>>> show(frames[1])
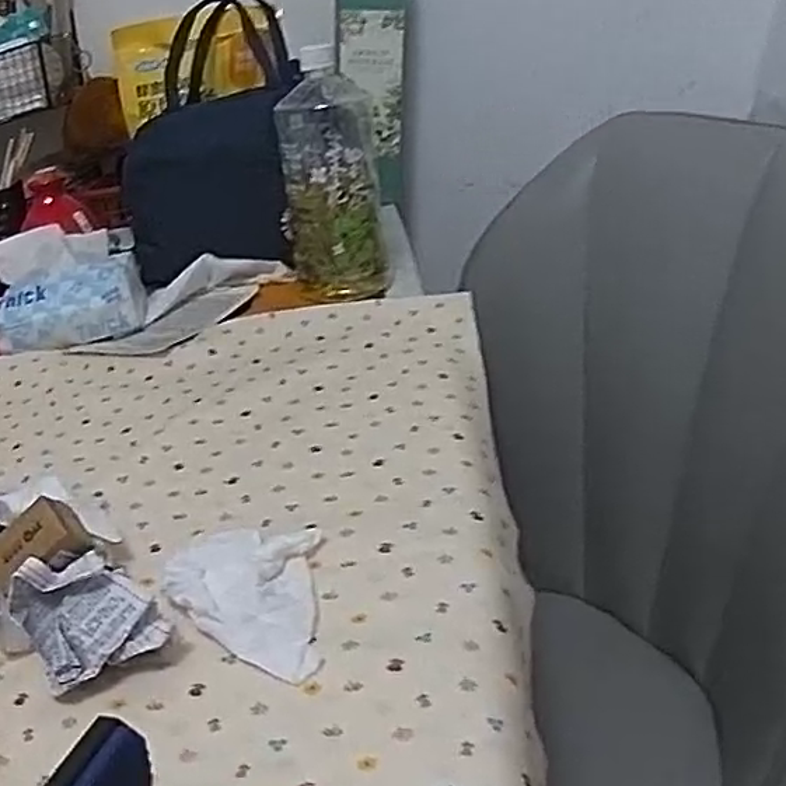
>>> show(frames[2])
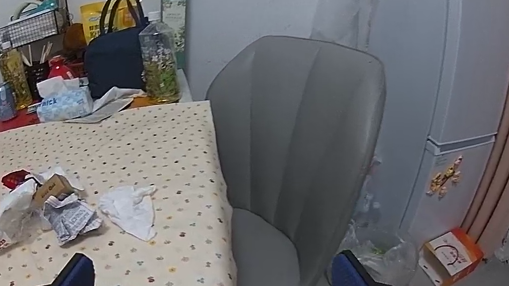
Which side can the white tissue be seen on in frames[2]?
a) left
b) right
a
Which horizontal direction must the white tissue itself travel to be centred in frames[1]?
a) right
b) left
a
